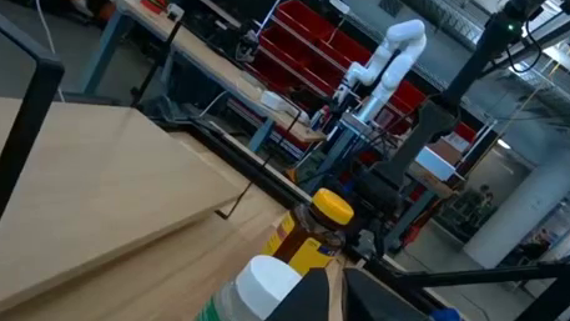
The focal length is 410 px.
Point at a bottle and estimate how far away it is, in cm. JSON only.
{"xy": [306, 241], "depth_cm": 42.7}
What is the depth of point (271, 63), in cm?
286.2
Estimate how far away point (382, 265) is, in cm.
77.2
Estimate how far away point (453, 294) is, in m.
4.239
